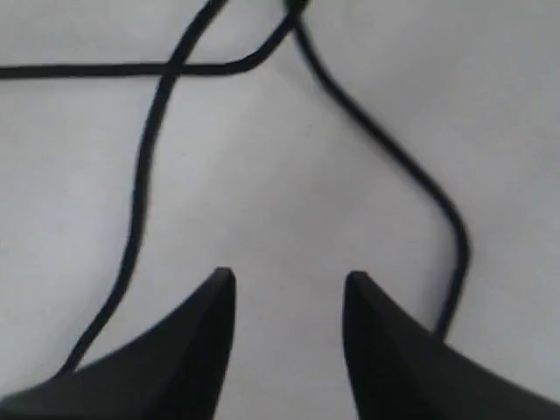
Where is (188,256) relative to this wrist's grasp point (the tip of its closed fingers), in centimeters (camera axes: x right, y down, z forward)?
(-5.3, 0.3, 12.5)

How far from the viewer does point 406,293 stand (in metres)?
0.262

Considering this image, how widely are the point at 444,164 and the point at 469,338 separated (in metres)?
0.111

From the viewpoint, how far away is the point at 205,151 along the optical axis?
238 millimetres

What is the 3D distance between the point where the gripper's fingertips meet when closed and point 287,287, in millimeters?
137

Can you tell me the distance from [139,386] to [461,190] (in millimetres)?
234

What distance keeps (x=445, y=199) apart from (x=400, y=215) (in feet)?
0.094

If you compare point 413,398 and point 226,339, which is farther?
point 226,339

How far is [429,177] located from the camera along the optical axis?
0.253 m

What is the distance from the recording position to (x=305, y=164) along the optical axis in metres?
0.245

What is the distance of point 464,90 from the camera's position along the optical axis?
248 mm

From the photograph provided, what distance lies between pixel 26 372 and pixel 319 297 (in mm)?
171

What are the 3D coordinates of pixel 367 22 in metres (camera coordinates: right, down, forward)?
(0.049, -0.093, 0.239)

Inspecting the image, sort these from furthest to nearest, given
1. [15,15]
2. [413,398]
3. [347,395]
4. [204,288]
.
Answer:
1. [347,395]
2. [15,15]
3. [204,288]
4. [413,398]

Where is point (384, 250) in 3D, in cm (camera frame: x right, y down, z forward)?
(6.3, 3.5, 25.7)

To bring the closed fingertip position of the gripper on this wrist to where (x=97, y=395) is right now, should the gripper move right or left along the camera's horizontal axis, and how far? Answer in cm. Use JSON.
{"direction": "left", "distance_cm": 2.6}

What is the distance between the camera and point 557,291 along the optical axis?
0.272 m

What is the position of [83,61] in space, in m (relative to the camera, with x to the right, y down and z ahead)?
(-0.101, -0.067, 0.225)

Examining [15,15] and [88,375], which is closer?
[88,375]

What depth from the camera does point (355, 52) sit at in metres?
0.240

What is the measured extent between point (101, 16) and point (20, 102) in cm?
6.1

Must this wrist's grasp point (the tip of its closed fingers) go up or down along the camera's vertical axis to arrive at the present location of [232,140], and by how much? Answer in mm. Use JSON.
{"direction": "up", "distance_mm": 62}

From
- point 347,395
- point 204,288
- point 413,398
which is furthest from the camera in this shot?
point 347,395

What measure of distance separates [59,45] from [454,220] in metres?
0.238

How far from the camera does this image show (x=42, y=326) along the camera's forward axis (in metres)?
0.241

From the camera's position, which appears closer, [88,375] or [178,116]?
[88,375]

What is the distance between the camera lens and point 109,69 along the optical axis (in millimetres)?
226
